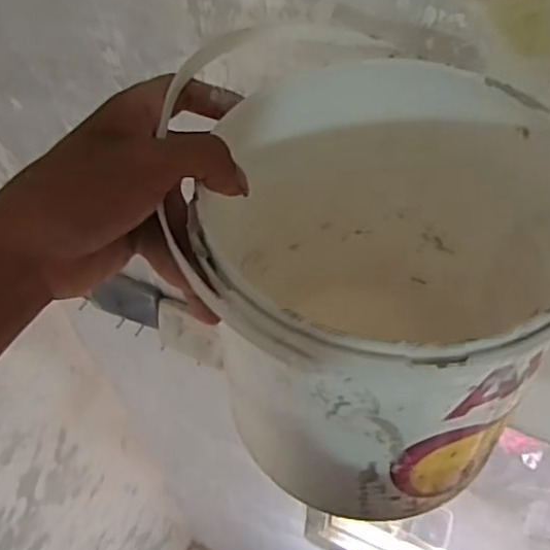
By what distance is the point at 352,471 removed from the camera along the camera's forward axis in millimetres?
320

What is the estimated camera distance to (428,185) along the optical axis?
0.388m

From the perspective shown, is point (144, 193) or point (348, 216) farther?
point (348, 216)

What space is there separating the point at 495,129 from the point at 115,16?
0.993 feet

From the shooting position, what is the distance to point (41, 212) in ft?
0.820

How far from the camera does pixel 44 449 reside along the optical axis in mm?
1137

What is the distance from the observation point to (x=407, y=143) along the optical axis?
14.32 inches

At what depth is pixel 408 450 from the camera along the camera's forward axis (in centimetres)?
29.6

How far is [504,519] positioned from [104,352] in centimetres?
179.6

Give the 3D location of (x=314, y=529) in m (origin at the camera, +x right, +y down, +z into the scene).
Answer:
(0.089, 0.572, 1.457)

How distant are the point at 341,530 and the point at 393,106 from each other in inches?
51.58

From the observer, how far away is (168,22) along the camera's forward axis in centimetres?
44.9

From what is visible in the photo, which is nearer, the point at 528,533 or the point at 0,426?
the point at 0,426

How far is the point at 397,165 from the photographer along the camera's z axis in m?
0.379

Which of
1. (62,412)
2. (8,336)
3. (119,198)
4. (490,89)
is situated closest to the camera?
(119,198)

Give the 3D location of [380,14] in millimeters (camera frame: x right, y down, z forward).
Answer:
(64, -159, 377)

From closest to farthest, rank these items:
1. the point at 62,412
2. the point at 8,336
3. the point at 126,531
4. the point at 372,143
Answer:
the point at 8,336
the point at 372,143
the point at 62,412
the point at 126,531

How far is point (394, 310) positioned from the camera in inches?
18.98

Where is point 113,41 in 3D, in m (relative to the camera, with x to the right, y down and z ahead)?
(-0.129, -0.187, 0.493)

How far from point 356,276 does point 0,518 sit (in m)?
0.903

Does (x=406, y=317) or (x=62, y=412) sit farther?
(x=62, y=412)

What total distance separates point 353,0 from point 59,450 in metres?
1.048

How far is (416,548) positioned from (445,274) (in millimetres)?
1211
